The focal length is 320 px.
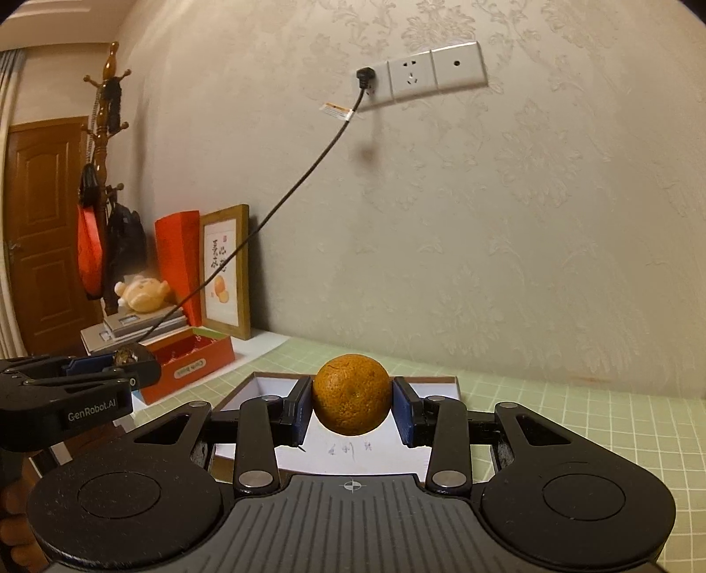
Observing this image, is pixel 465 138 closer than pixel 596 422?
No

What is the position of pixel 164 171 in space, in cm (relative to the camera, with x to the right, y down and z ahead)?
(-76.5, -53.8, 110.7)

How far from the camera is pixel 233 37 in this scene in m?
0.712

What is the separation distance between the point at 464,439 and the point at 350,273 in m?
0.619

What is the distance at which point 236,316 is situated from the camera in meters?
0.835

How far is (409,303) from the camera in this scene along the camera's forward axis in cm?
61.9

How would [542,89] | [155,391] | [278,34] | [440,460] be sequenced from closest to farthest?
[440,460]
[542,89]
[155,391]
[278,34]

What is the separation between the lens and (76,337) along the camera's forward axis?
82.06 inches

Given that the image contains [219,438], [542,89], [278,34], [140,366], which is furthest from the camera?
[278,34]

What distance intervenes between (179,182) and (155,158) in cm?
30.3

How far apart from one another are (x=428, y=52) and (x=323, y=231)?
0.428 meters

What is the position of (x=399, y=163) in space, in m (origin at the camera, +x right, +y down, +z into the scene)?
(0.083, -0.252, 0.554)

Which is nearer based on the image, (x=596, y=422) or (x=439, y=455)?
(x=439, y=455)

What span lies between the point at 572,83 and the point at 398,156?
0.341 m

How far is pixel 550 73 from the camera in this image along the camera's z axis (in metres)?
0.349

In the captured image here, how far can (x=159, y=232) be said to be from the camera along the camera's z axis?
0.991 meters

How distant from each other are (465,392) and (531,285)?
20.0cm

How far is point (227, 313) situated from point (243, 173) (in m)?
0.387

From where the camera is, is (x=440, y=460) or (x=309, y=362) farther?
(x=309, y=362)

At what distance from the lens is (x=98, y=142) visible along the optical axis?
1.030 meters

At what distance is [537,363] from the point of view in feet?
1.627

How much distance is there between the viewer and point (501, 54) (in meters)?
0.382

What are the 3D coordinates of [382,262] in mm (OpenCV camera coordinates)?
(57, -79, 631)
